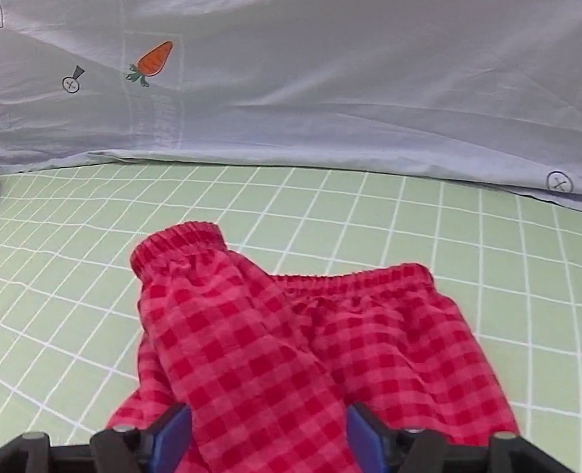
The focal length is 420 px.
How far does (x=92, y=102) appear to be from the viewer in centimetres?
49.6

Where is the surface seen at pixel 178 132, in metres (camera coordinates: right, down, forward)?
(-0.138, -0.133, 0.499)

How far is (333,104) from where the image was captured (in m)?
0.421

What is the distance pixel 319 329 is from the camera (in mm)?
235

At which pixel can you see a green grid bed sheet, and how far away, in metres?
(544, 265), 0.289 metres

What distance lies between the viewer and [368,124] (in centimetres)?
41.8

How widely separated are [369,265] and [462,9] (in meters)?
0.248

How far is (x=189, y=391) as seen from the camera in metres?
0.155

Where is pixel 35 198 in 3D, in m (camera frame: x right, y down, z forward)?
(-0.344, -0.065, 0.491)

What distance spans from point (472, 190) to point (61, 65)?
51.5 cm

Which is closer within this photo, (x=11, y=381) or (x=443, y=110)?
(x=11, y=381)

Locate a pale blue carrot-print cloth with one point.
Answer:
[319,58]

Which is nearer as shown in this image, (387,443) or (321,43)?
(387,443)

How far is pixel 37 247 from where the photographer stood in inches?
15.46

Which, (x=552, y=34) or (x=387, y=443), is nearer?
(x=387, y=443)

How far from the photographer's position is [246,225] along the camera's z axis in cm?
36.9

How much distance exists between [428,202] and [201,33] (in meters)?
0.290

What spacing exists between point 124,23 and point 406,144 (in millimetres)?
340

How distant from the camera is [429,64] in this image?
361 millimetres
